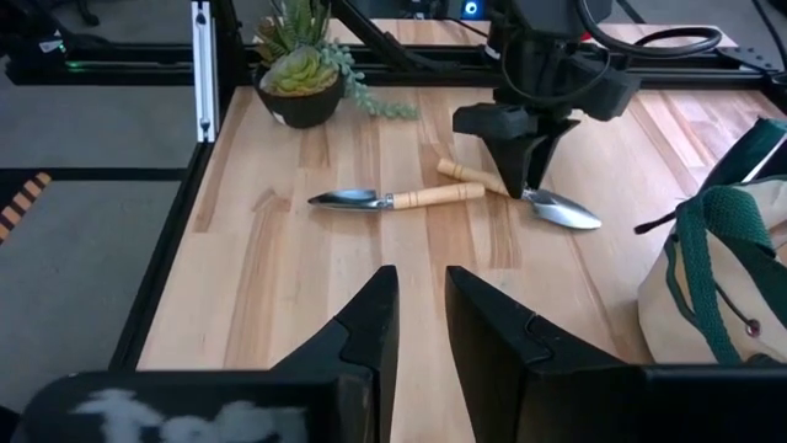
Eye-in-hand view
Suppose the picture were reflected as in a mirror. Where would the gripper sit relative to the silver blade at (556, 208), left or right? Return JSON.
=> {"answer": "right"}
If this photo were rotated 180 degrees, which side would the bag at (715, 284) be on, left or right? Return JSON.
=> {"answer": "left"}
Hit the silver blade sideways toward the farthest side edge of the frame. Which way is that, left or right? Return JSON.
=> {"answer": "left"}
